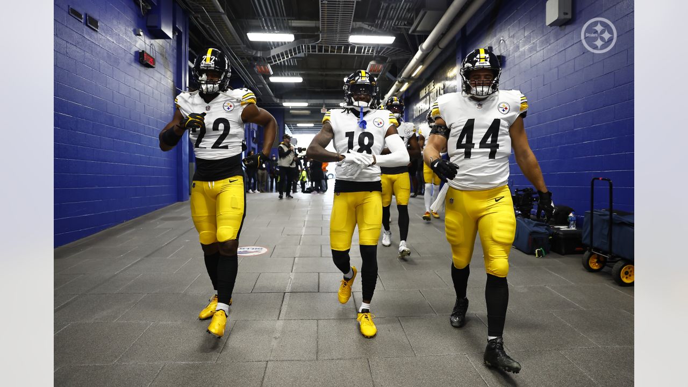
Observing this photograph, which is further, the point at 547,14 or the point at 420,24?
the point at 420,24

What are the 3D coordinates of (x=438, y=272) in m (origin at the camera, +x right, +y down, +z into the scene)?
(1.12, 0.93, 4.41)

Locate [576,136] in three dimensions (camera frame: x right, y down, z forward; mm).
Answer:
(3729, -918, 5973)

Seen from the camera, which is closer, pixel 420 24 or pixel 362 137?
pixel 362 137

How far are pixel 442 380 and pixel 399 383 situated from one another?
26 centimetres

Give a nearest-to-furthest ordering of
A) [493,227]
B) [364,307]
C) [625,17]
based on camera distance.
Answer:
[493,227] → [364,307] → [625,17]

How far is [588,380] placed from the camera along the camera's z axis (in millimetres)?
2170

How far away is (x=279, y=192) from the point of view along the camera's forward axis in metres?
12.5

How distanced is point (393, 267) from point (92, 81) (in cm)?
590

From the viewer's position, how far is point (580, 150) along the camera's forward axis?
5895 mm

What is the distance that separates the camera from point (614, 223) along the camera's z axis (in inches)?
164

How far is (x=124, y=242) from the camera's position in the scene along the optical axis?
19.2 ft

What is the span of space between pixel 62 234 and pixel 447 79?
11.5 m

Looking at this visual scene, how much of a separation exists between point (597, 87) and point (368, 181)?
4530mm

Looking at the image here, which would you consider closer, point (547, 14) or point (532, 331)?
point (532, 331)

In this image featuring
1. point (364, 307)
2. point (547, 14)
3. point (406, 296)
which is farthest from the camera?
point (547, 14)

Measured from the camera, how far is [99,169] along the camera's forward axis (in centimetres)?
661

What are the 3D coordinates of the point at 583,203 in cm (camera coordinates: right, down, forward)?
(376, 16, 583)

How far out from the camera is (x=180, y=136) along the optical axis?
122 inches

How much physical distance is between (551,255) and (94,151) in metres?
7.48

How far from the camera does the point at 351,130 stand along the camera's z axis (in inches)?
120

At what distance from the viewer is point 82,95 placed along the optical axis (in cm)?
607

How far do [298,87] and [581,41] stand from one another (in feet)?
62.3
